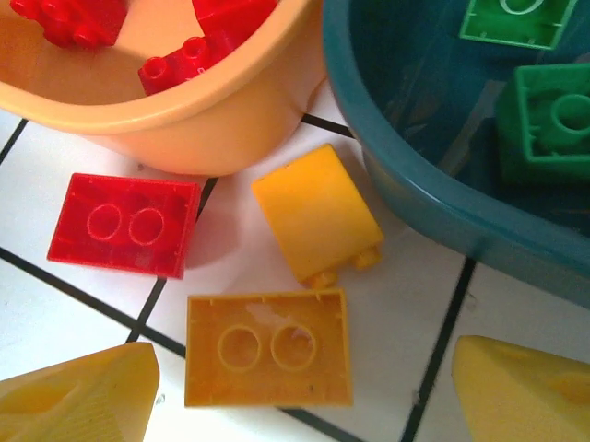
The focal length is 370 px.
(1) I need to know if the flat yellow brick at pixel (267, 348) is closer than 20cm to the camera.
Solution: yes
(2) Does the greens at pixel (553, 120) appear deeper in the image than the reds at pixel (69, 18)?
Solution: no
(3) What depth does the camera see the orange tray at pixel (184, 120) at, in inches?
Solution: Close to 3.4in.
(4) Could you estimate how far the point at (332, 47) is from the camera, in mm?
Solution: 75mm, roughly.
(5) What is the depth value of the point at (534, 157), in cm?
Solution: Somewhere near 10.3cm.
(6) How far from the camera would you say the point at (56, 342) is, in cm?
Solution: It's about 13.7cm away.
